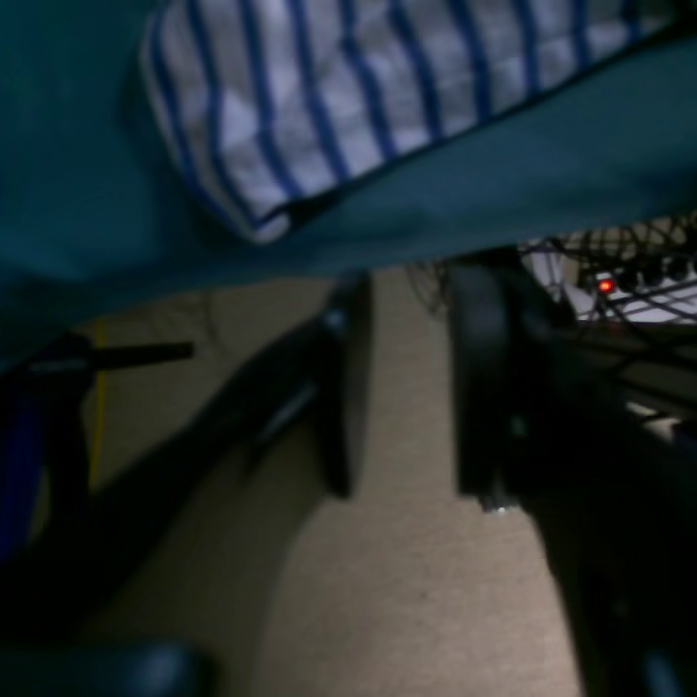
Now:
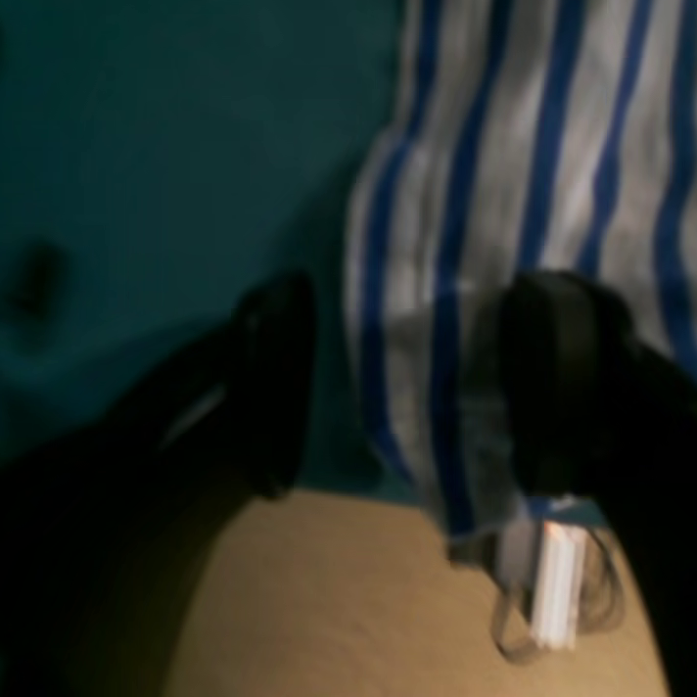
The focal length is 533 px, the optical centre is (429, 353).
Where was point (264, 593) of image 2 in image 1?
[321, 582]
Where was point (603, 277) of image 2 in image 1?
[308, 55]
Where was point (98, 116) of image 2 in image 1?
out of view
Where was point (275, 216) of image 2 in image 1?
[109, 92]
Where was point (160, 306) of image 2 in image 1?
[55, 173]
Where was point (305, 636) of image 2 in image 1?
[370, 612]
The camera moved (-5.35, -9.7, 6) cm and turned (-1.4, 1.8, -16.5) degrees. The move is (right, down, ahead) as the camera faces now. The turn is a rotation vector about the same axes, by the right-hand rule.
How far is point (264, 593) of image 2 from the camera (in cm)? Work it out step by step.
Same point in image 1: (321, 582)
Lens distortion: small
Without the rotation = (321, 582) rotated by (1.4, -1.8, 16.5) degrees = (246, 527)
Parallax in y = 527 − 593 = -66 px
Pixels from centre = 527 − 353 = 174 px
Depth = (focal length × move down − pixels from centre × move ahead) / parallax = (533 × (-9.7) − 174 × 6) / (-66) = (-5170.1 − 1044) / (-66) = -6214.1 / (-66) = 94.2 cm
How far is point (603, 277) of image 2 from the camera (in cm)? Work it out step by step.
Same point in image 1: (308, 55)
Lens distortion: small
Without the rotation = (308, 55) rotated by (1.4, -1.8, 16.5) degrees = (382, 11)
Parallax in y = 11 − 277 = -266 px
Pixels from centre = 11 − 353 = -342 px
Depth = (focal length × move down − pixels from centre × move ahead) / parallax = (533 × (-9.7) − (-342) × 6) / (-266) = (-5170.1 − (-2052)) / (-266) = -3118.1 / (-266) = 11.7 cm
